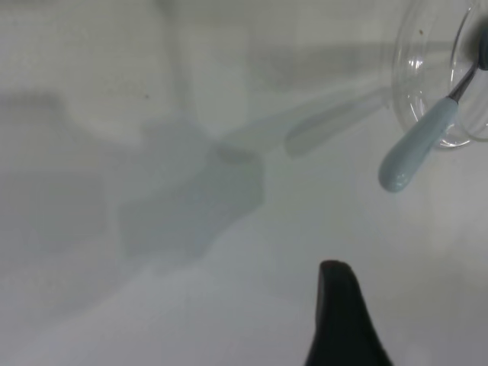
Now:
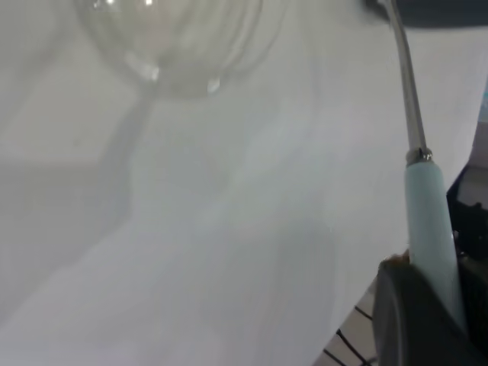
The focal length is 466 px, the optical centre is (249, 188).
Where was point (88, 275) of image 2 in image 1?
[356, 208]
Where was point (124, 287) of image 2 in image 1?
[373, 230]
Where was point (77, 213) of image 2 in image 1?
[362, 160]
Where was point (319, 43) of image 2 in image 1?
out of view
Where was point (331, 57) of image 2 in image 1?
out of view
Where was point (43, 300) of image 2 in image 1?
[329, 213]
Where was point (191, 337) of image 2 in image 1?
[405, 298]
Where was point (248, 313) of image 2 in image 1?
[451, 304]
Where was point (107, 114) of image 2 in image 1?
[397, 96]
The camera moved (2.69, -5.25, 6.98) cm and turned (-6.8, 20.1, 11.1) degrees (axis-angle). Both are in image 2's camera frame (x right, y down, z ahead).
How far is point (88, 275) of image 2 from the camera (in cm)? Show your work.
In image 1: (356, 208)
Lens distortion: small
Without the rotation = (356, 208) rotated by (6.8, -20.1, -11.1) degrees = (188, 148)
Parallax in y = 148 - 275 = -127 px
Pixels from centre = 148 - 188 = -40 px
Depth = (focal length × move down - pixels from centre × move ahead) / parallax = (466 × (-5.25) - (-40) × 6.98) / (-127) = (-2446.5 - (-279.2)) / (-127) = -2167.3 / (-127) = 17.1 cm
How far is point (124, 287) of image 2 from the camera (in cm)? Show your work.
In image 1: (373, 230)
Lens distortion: small
Without the rotation = (373, 230) rotated by (6.8, -20.1, -11.1) degrees = (208, 166)
Parallax in y = 166 - 287 = -121 px
Pixels from centre = 166 - 188 = -22 px
Depth = (focal length × move down - pixels from centre × move ahead) / parallax = (466 × (-5.25) - (-22) × 6.98) / (-121) = (-2446.5 - (-153.56)) / (-121) = -2292.94 / (-121) = 18.9 cm
